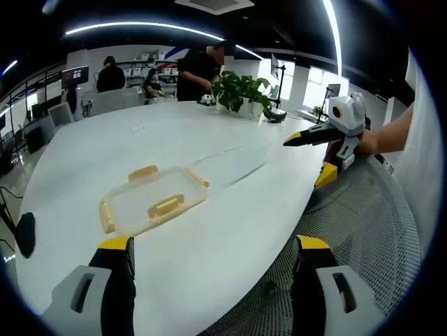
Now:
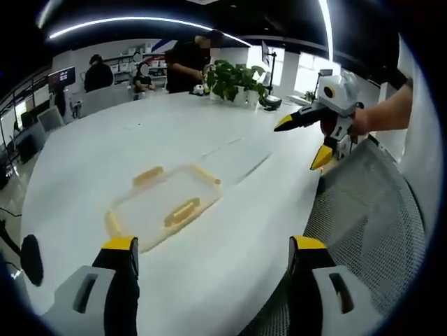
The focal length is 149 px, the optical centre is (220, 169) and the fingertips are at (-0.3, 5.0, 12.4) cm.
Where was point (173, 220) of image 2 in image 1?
[156, 212]
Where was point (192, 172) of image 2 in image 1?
[184, 174]
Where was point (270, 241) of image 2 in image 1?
[256, 243]
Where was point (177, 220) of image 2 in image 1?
[160, 212]
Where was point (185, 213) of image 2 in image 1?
[168, 207]
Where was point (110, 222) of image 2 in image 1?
[103, 210]
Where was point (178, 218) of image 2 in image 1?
[161, 210]
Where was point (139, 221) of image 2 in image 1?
[129, 212]
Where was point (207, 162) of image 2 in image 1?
[200, 166]
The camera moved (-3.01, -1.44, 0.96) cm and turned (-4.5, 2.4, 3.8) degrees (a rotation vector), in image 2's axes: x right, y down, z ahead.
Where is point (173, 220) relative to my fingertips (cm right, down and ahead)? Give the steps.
In image 1: (156, 212)
Lens distortion: too large to triangulate
Estimated depth ≈ 17.6 cm
Right of the camera ≈ -6.1 cm
Down from the camera ≈ 6.5 cm
From the fingertips = (right, down, depth) - fingertips = (-6.1, 6.5, 17.6) - (-0.3, 5.0, 12.4) = (-5.8, 1.5, 5.2) cm
Between the fingers? no
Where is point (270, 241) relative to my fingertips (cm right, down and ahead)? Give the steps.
In image 1: (256, 243)
Lens distortion: too large to triangulate
Estimated depth ≈ 18.2 cm
Right of the camera ≈ 7.0 cm
Down from the camera ≈ 10.0 cm
From the fingertips = (right, down, depth) - fingertips = (7.0, 10.0, 18.2) - (-0.3, 5.0, 12.4) = (7.3, 5.0, 5.8) cm
Between the fingers? no
